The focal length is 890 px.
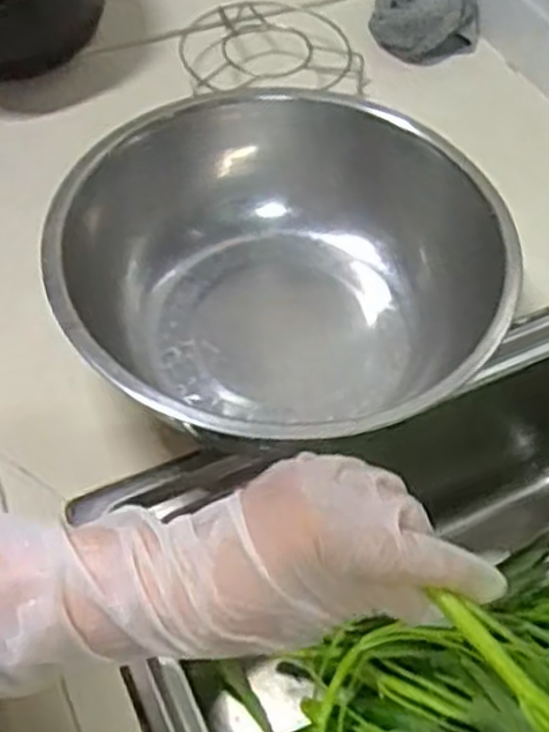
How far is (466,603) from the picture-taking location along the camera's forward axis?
0.355m

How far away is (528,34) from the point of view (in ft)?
2.551

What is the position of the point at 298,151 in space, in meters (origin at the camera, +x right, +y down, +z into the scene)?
(0.017, -0.146, 0.594)

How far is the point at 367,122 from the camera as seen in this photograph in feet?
1.921

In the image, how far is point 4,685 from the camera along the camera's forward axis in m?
0.357

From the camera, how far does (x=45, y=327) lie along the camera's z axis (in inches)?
21.98

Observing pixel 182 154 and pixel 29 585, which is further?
pixel 182 154

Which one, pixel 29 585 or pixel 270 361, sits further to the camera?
pixel 270 361

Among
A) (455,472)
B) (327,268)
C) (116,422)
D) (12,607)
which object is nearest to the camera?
(12,607)

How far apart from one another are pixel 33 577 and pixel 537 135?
0.589 m

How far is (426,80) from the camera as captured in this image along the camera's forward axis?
78.5cm

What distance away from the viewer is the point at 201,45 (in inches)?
31.99

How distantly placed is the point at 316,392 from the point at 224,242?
13.9 cm

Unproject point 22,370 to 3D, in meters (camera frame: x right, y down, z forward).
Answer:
(-0.153, 0.001, 0.555)

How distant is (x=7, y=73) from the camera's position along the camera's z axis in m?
0.752

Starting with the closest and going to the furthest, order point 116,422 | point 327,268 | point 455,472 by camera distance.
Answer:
point 116,422 < point 327,268 < point 455,472

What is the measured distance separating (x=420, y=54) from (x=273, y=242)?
0.292 meters

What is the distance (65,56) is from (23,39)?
2.35 inches

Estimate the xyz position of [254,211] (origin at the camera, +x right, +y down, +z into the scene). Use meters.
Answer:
(-0.014, -0.111, 0.628)

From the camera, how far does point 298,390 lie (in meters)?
0.578

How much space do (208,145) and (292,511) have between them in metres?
0.334

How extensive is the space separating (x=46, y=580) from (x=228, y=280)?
0.319m
